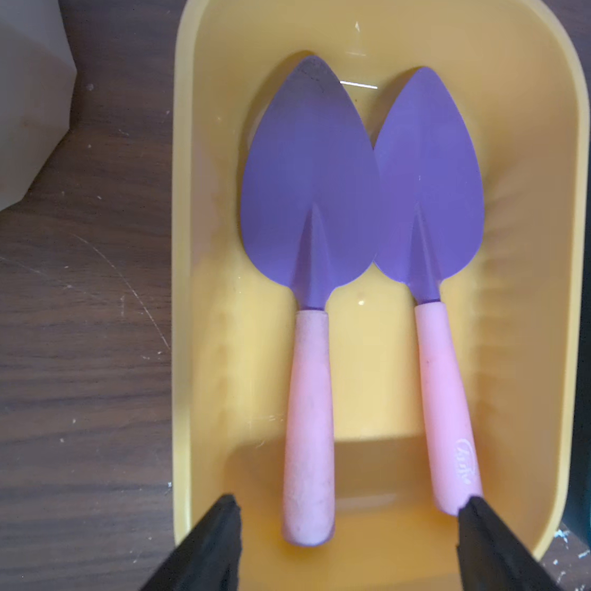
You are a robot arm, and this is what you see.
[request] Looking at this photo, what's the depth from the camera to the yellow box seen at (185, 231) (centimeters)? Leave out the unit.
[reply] 11.9
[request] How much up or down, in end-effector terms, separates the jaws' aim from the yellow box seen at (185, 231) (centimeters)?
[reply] up 5.0
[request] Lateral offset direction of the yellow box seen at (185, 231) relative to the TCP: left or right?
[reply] left
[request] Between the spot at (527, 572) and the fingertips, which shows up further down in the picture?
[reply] the spot at (527, 572)
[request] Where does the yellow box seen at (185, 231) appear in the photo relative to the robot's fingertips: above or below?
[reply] above
